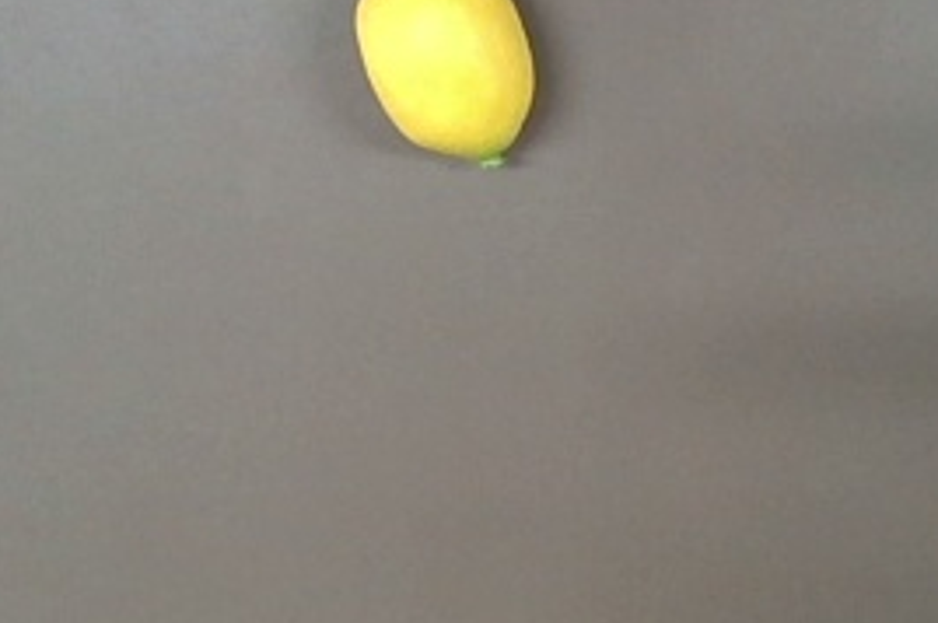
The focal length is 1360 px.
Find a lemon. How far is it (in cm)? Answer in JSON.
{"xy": [446, 47], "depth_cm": 50.2}
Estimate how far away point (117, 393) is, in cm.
59.1
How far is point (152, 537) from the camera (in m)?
0.600
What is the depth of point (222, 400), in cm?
58.9
